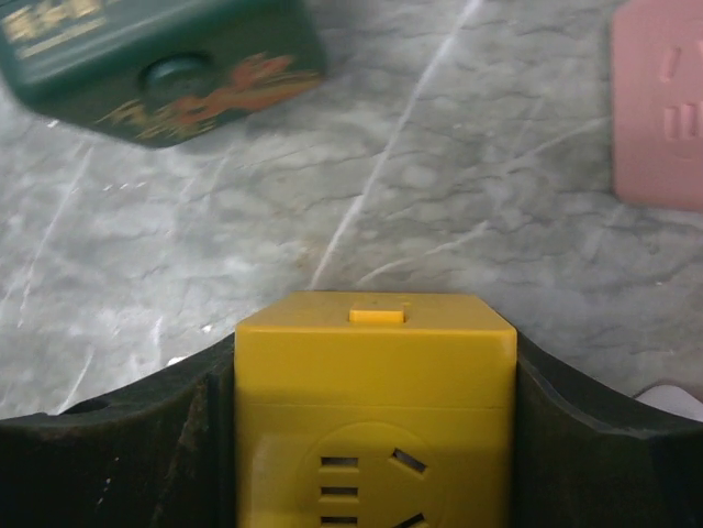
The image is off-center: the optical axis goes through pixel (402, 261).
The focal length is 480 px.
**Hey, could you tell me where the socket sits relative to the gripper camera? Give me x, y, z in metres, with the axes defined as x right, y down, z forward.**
-0.005, 0.027, 0.090

